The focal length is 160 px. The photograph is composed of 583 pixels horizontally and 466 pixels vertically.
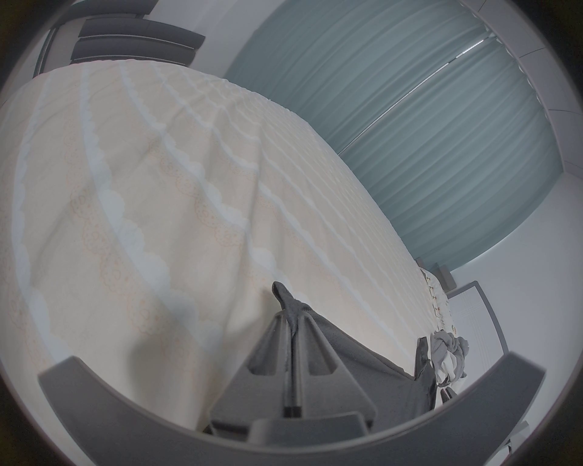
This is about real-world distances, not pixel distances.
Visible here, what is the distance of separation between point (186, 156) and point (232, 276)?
128 mm

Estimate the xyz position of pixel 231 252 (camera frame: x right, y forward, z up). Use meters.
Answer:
(-0.045, 0.116, -0.015)

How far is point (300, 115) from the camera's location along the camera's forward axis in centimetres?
124.4

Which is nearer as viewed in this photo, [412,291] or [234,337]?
[234,337]

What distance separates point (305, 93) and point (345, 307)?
1656mm

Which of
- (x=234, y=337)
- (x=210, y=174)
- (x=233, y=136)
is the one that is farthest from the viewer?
(x=233, y=136)

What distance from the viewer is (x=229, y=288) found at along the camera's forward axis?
101mm

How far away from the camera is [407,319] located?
0.322 meters

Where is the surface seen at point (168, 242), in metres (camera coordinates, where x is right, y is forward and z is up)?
(-0.080, 0.088, -0.006)

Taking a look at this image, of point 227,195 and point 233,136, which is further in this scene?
point 233,136

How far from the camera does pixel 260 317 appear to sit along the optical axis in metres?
0.106

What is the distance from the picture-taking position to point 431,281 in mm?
970

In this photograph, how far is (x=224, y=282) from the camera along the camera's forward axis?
101mm

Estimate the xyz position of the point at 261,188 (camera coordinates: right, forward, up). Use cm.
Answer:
(-3.6, 18.8, 5.4)

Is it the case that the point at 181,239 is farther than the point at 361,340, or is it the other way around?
the point at 361,340

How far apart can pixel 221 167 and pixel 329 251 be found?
175 mm

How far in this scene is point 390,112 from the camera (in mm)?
943

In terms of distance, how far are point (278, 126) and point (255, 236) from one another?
1.396ft

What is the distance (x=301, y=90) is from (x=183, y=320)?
172.6cm

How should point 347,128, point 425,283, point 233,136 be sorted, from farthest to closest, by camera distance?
point 347,128 → point 425,283 → point 233,136

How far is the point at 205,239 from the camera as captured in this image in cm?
10.8

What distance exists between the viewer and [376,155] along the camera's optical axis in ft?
3.765

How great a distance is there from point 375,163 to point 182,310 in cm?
149.9
